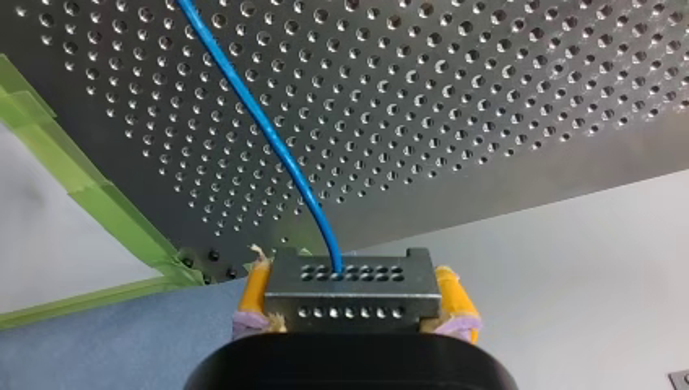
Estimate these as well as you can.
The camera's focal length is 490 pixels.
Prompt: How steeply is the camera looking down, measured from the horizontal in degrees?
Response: About 45 deg

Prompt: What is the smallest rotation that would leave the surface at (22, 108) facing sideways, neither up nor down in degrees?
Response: About 90 deg

